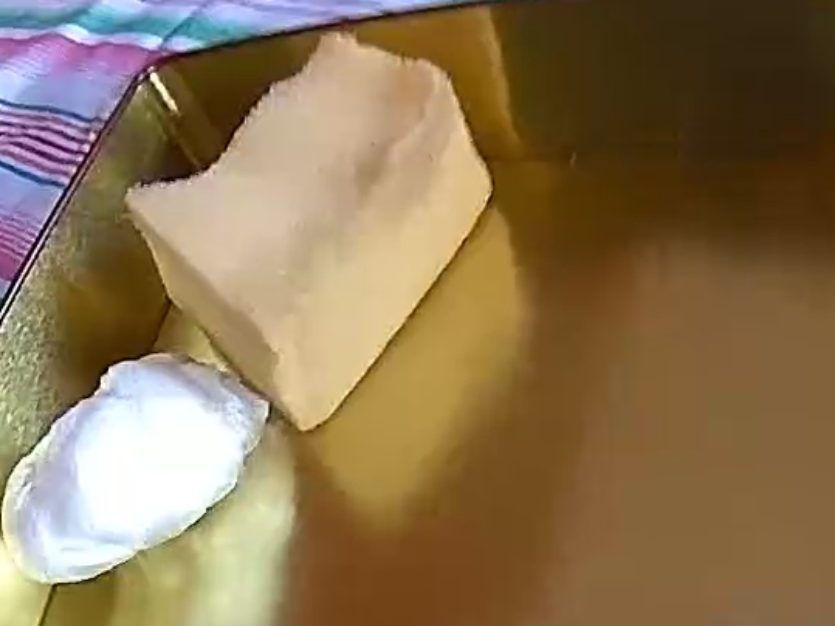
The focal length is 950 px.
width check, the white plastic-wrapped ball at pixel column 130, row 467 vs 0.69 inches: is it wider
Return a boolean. True
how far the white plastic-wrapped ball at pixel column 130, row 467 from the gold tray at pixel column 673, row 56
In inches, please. 6.2
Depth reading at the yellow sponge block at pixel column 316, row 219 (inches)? 7.9
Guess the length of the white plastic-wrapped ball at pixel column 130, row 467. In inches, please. 2.5
